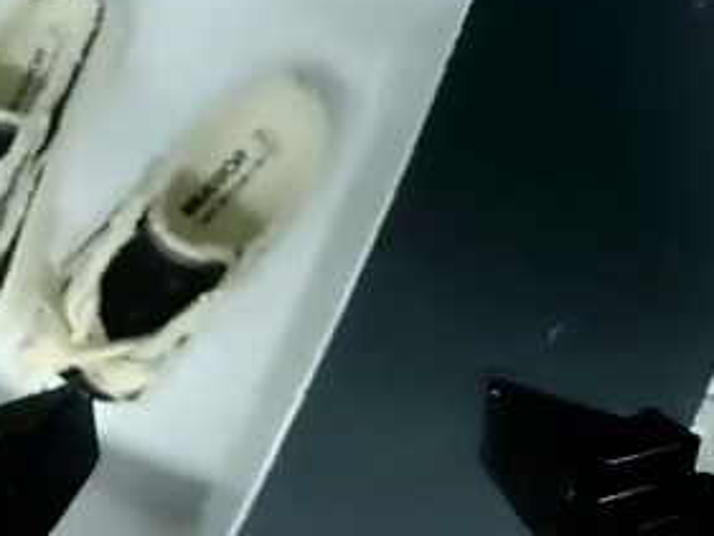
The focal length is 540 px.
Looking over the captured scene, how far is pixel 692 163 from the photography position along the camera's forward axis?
38.9 cm

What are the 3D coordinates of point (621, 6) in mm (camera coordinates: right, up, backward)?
(221, 200, -359)

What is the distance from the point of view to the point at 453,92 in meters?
0.347

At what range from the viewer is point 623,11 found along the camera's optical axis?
360 mm

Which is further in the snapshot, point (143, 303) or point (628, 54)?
point (628, 54)

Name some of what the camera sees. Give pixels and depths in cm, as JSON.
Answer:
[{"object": "shoes", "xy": [184, 219], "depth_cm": 30.7}, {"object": "white box", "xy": [311, 13], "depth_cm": 29.9}]

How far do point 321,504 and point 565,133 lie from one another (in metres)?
0.325

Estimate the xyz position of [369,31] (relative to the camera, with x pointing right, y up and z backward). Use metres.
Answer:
(0.010, 0.138, -0.295)

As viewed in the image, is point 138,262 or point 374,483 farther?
point 374,483

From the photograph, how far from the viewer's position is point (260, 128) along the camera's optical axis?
299 mm

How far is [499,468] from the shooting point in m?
0.104

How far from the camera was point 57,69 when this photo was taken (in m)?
0.255

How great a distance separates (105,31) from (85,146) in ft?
0.257

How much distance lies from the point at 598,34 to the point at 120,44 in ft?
1.150

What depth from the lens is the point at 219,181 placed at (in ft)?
0.998

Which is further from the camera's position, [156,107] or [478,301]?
[478,301]

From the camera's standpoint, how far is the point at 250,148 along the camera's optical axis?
30.1 centimetres

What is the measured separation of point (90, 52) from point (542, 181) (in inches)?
12.44
